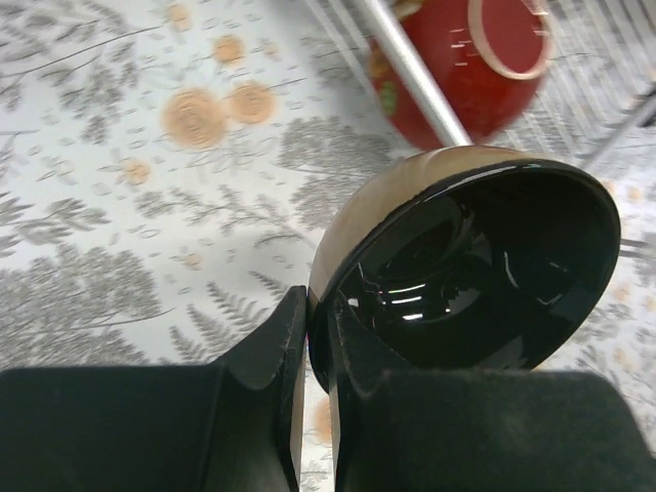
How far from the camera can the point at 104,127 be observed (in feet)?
0.818

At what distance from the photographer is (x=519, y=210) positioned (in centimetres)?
15.8

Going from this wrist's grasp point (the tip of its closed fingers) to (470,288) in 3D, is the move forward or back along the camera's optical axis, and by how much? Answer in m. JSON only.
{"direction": "forward", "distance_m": 0.032}

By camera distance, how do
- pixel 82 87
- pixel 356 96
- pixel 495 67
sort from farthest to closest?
pixel 356 96, pixel 82 87, pixel 495 67

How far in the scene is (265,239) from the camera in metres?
0.283

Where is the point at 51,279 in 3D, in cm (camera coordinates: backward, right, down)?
(-24.0, -16.2, 1.8)

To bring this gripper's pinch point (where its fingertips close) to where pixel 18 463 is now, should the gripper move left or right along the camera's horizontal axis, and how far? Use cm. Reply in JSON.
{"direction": "left", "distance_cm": 2.1}

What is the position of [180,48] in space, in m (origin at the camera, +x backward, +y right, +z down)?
(-0.264, -0.092, -0.133)

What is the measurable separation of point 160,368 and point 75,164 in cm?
25.8

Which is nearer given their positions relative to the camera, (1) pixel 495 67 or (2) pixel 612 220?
(2) pixel 612 220

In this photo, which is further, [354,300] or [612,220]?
[354,300]

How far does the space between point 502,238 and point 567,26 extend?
0.336m

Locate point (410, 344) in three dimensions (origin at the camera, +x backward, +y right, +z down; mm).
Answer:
(-178, 40, 42)

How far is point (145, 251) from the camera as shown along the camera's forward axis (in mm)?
257

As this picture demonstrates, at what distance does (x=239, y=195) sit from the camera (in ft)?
0.909

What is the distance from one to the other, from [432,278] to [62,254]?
0.216 metres

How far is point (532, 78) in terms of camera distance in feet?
0.732

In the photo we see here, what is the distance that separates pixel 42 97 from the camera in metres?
0.238

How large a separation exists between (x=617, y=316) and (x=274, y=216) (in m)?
0.365

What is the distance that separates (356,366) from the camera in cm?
7.8

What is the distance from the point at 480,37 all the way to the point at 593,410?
0.744 feet

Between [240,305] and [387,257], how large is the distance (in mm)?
136

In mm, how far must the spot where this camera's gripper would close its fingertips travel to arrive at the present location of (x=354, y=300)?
30

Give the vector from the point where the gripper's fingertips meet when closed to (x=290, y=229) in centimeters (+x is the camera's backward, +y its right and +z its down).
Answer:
(-14.0, -2.0, -3.3)

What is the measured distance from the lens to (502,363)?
0.557 feet

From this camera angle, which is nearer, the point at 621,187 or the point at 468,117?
the point at 468,117

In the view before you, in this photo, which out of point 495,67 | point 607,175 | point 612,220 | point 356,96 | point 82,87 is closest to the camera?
point 612,220
